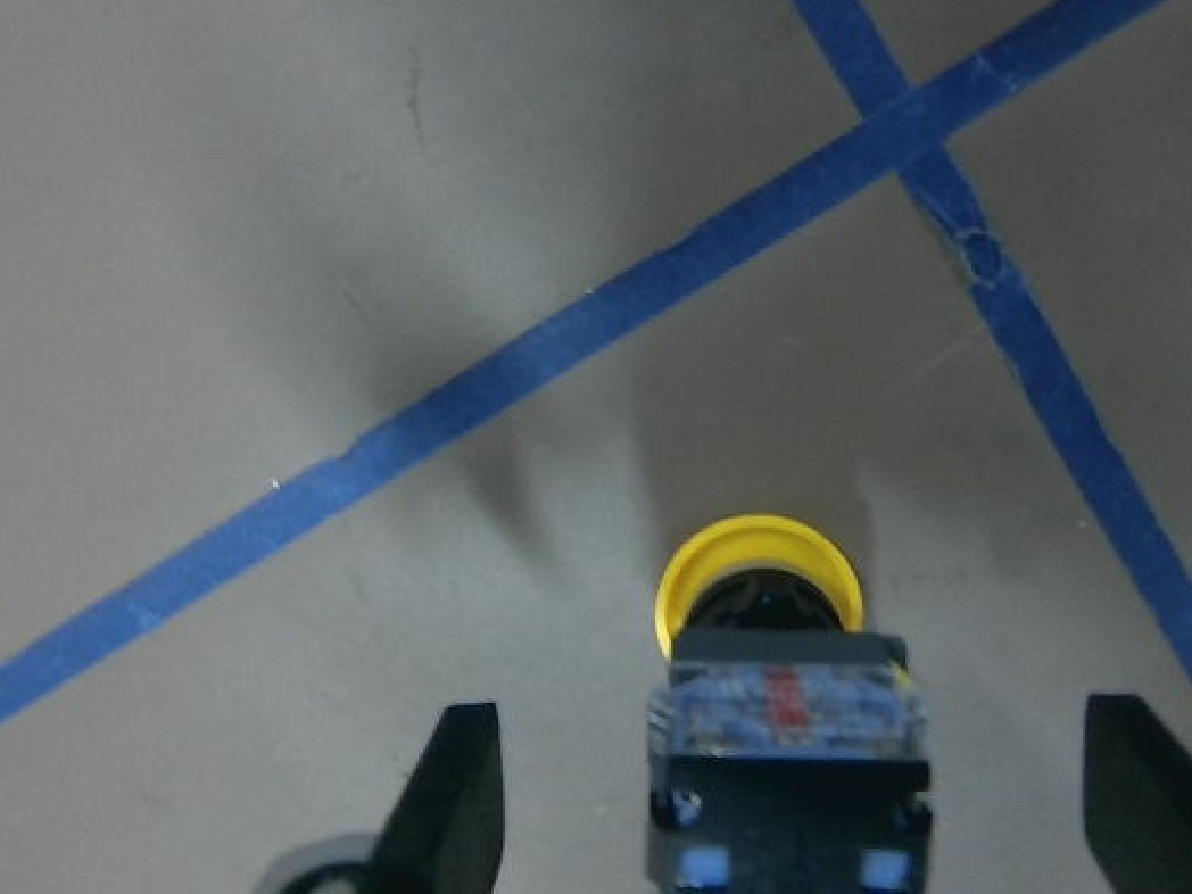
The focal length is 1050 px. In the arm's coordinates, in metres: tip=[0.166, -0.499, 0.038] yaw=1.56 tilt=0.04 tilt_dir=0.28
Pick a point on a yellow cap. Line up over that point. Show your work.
Yellow cap: pixel (740, 542)
Going straight down, the gripper lands at: (786, 730)
Error right in the picture ≈ -0.005 m
Error up in the picture ≈ 0.017 m
Picture right, in the arm's axes = (cos(yaw), sin(yaw)) = (cos(1.56), sin(1.56)) = (0.011, 1.000)
Picture up, in the arm's axes = (-sin(yaw), cos(yaw)) = (-1.000, 0.011)
Move = error right × picture right + error up × picture up = -0.005 × (0.011, 1.000) + 0.017 × (-1.000, 0.011) = (-0.017, -0.005) m
New position = tip + move = (0.166, -0.499) + (-0.017, -0.005) = (0.149, -0.504) m
Length of the move = √((-0.017)² + (-0.005)²) = 0.018 m
Lined up already (within 0.02 m)? 0.018 < 0.02, so yes
